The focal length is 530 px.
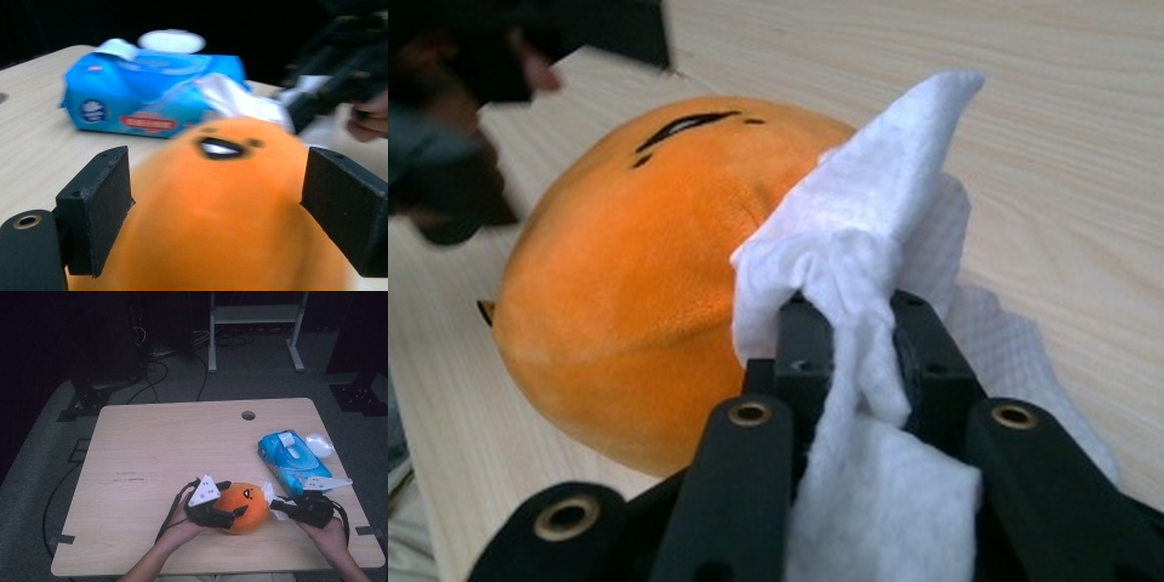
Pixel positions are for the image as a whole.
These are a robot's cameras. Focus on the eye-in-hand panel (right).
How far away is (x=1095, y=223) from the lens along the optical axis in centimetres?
20.1

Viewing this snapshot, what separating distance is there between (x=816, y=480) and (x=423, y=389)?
267 mm

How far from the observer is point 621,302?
0.392ft

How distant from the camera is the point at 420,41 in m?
0.18

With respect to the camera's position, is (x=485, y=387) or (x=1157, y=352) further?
(x=485, y=387)

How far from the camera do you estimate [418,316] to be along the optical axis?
0.31 metres

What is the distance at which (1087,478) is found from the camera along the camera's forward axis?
57 millimetres

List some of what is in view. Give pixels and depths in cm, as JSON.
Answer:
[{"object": "plush toy", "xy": [634, 279], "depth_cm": 11.4}, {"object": "white wipe", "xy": [866, 219], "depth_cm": 10.7}]

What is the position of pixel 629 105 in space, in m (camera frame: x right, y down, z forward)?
(-0.114, -0.144, 0.414)

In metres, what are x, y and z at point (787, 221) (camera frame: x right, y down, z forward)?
(0.002, -0.015, 0.112)

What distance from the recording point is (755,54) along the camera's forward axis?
1.323 ft

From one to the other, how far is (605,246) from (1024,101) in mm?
236

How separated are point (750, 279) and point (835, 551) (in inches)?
2.12

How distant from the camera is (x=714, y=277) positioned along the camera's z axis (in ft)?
0.36

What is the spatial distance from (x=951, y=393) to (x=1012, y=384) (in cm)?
9.2

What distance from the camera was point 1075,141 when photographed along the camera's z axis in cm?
23.4

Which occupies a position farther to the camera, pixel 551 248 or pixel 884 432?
pixel 551 248

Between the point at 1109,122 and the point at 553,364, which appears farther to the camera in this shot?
the point at 1109,122
